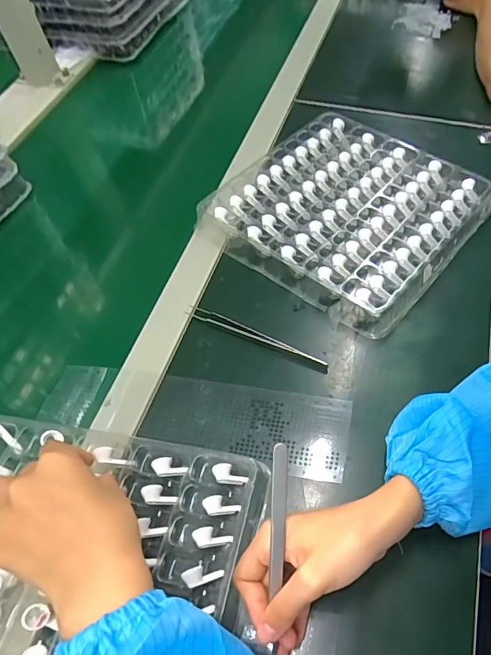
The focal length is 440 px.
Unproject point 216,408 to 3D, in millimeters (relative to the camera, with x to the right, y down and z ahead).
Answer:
(-23, 76, 403)

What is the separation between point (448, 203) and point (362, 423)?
10.96 inches

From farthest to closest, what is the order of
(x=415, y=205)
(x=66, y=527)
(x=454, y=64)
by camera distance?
(x=454, y=64) > (x=415, y=205) > (x=66, y=527)

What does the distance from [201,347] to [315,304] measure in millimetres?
124

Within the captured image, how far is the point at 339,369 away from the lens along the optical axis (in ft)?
1.347

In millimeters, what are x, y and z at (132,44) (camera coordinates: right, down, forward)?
(-164, -437, 831)

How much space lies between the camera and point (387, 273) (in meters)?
0.445

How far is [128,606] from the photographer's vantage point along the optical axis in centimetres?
21.5

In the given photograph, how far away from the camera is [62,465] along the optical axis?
278 mm

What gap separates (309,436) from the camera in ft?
1.218

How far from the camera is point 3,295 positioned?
65.7 cm

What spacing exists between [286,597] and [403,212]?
0.427 metres

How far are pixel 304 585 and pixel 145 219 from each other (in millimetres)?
907

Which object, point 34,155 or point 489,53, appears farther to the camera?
point 34,155

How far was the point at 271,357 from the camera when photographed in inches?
16.82

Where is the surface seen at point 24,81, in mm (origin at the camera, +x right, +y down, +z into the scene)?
(-320, -359, 813)

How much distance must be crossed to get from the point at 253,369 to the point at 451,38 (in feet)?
2.244

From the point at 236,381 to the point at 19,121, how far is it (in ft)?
2.073

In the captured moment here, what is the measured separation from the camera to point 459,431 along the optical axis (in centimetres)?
26.5

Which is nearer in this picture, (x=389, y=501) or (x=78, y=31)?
(x=389, y=501)

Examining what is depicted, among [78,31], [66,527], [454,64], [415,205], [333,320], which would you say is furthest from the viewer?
[78,31]

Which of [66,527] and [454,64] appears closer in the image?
[66,527]

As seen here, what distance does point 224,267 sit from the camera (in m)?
0.507
